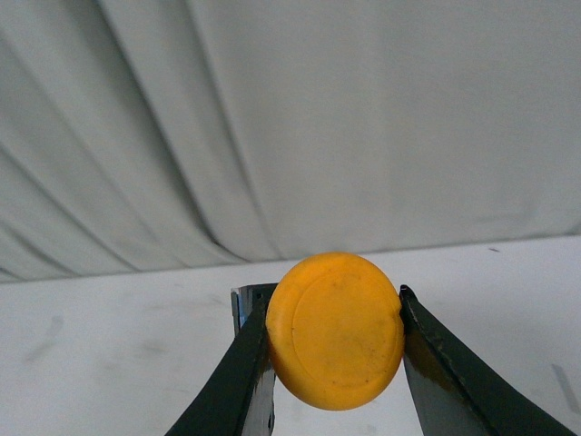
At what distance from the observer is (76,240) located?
48.5cm

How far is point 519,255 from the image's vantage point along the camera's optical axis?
1.302 feet

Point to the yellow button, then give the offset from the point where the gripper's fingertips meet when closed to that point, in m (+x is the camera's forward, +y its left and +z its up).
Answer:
(335, 330), offset (-0.015, -0.003, -0.003)

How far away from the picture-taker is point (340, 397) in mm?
83

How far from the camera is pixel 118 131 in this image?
0.32m

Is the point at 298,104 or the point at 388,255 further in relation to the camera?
the point at 388,255

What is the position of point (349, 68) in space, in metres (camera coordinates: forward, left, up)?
(0.260, -0.042, 0.111)

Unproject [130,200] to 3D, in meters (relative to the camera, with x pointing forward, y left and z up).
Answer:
(0.403, 0.180, 0.025)

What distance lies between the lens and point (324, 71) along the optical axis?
264 millimetres

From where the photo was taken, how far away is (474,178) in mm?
319

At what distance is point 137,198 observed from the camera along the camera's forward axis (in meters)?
0.39

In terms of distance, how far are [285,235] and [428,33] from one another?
0.807 ft

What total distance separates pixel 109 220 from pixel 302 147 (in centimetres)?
26.9

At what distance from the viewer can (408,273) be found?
424 millimetres

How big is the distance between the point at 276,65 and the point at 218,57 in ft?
0.14

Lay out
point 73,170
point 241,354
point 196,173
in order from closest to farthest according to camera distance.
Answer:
point 241,354, point 196,173, point 73,170

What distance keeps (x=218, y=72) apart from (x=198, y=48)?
21 mm

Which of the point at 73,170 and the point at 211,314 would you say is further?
the point at 211,314
